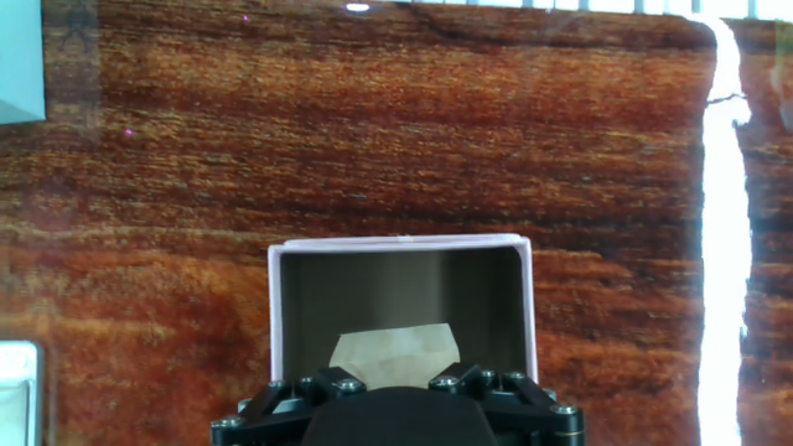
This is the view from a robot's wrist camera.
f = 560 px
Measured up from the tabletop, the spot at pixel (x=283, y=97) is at 0 mm.
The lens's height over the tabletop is 392 mm.
